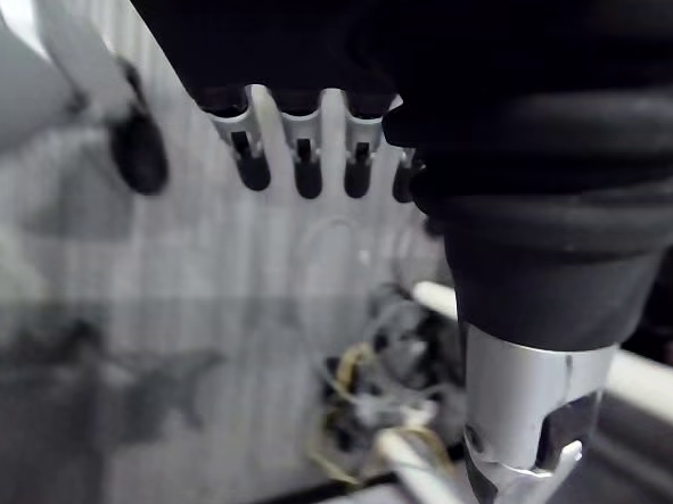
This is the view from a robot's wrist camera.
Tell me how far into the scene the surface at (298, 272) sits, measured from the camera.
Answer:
~0.672 m
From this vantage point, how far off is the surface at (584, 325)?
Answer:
~0.081 m
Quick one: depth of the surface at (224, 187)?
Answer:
~0.595 m
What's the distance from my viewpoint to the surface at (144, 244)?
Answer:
~0.551 m
